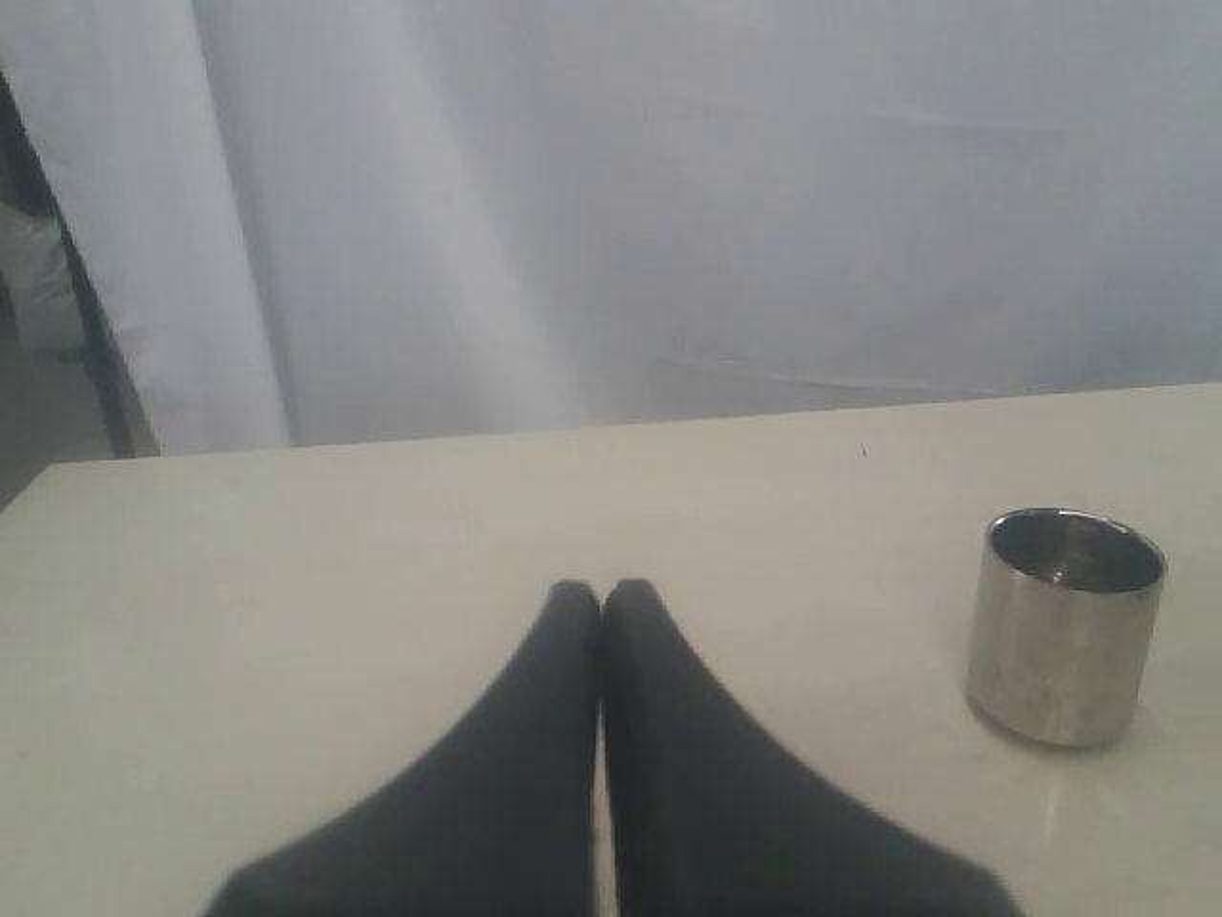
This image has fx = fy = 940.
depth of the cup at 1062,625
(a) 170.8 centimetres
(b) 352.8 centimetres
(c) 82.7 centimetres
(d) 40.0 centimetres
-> d
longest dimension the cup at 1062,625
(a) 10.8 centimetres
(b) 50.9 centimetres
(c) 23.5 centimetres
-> a
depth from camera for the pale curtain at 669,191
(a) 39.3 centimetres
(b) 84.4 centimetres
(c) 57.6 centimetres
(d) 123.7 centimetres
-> b
